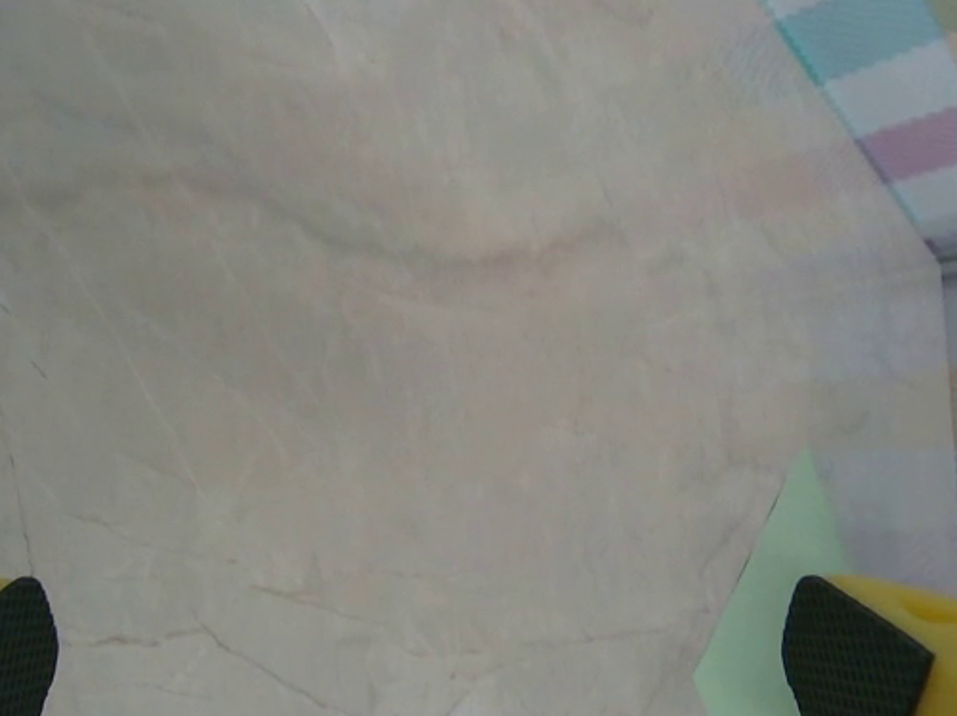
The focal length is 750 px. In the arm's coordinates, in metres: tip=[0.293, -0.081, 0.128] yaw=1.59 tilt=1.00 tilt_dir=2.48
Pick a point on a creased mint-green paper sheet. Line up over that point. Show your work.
Creased mint-green paper sheet: pixel (740, 678)
Where the gripper would land: (74, 579)
Gap right in the image ≈ 0.327 m
Gap up in the image ≈ -0.064 m
Image right, in the arm's axes = (cos(yaw), sin(yaw)) = (cos(1.59), sin(1.59)) = (-0.019, 1.000)
Image up, in the arm's axes = (-sin(yaw), cos(yaw)) = (-1.000, -0.019)
Move = gap right × image right + gap up × image up = 0.327 × (-0.019, 1.000) + (-0.064) × (-1.000, -0.019) = (0.058, 0.328) m
Target = tip + move = (0.293, -0.081) + (0.058, 0.328) = (0.351, 0.247) m
Length of the move = √(0.058² + 0.328²) = 0.333 m
Lined up to begin with (within 0.02 m)? 0.333 ≥ 0.02, so no
